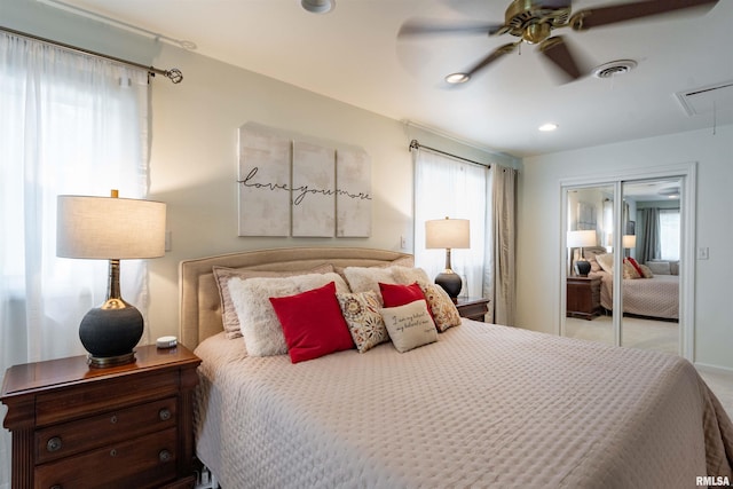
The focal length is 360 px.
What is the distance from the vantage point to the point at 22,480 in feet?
4.34

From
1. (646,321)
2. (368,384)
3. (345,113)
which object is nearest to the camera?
(368,384)

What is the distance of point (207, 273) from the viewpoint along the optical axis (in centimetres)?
218

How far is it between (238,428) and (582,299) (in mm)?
4313

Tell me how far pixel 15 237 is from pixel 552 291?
16.4ft

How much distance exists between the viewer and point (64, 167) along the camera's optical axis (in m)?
1.81

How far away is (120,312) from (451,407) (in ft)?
4.87

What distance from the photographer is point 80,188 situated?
1854 millimetres

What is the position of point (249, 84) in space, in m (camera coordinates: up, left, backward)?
(1.09, 0.80, -2.46)

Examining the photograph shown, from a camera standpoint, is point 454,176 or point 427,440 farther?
point 454,176

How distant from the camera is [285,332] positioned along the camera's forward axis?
1.83 meters

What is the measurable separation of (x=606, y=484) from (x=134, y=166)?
2.42m

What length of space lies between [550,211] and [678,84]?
7.05 ft

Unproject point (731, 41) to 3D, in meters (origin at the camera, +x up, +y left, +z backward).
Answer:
(1.16, -2.08, -2.06)

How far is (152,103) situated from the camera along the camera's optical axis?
2.09 m

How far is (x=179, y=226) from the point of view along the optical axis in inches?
85.8

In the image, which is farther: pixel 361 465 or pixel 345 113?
pixel 345 113

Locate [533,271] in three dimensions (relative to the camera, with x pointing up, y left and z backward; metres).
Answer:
(-0.36, -2.20, -4.77)

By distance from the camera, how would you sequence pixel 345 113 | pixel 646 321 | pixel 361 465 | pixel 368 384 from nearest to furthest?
1. pixel 361 465
2. pixel 368 384
3. pixel 345 113
4. pixel 646 321

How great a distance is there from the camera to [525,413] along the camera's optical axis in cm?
123

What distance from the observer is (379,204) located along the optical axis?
129 inches

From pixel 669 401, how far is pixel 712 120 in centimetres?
334

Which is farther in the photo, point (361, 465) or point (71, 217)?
point (71, 217)
